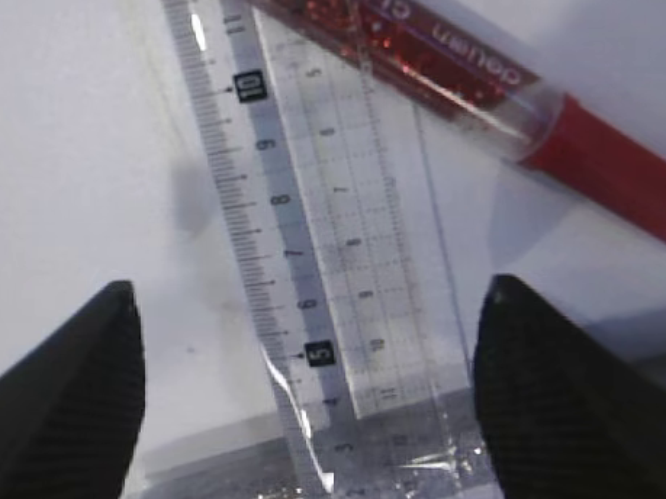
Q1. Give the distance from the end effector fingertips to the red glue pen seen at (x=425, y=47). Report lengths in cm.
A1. Approximately 4.7cm.

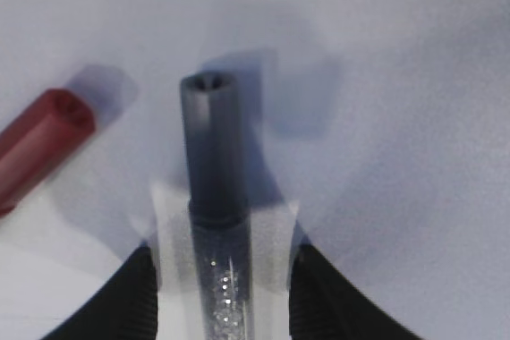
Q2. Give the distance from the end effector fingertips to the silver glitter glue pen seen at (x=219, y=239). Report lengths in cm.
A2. Approximately 2.4cm.

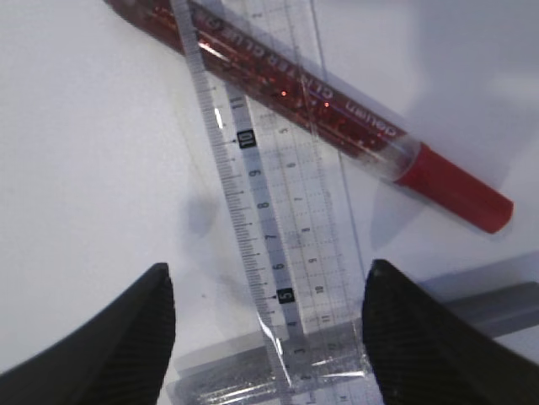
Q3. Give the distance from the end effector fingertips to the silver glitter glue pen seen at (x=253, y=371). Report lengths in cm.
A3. Approximately 4.3cm.

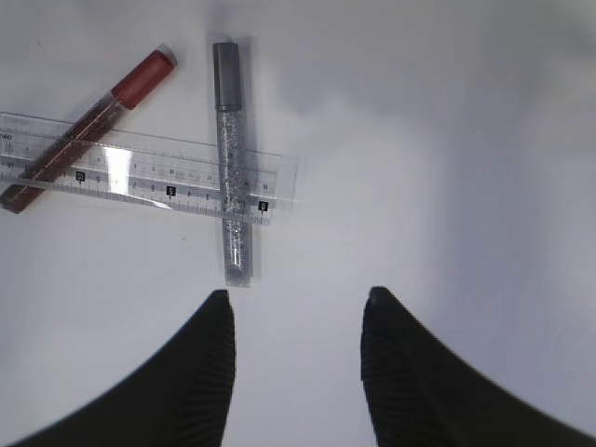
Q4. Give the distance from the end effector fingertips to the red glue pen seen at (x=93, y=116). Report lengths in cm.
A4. Approximately 17.6cm.

